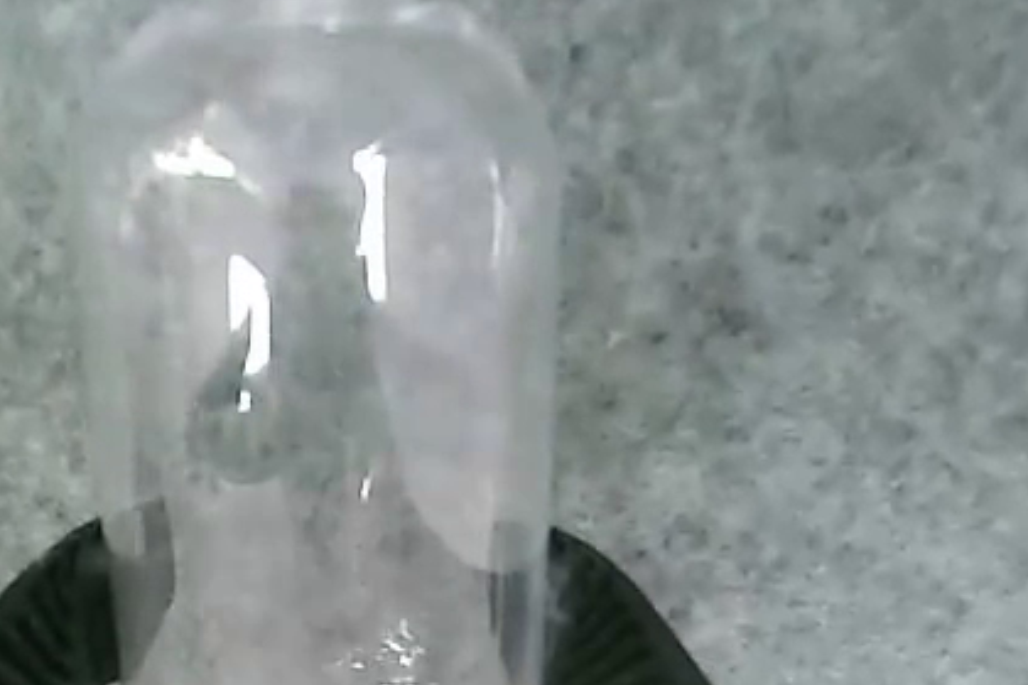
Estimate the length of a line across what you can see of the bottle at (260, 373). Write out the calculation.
Actual size ≈ 4.9 cm
Endpoints: (89, 373), (553, 373)
Size in pixels = 553 - 89 = 464 px
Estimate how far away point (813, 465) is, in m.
0.128
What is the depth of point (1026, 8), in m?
0.108
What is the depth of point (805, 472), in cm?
12.8
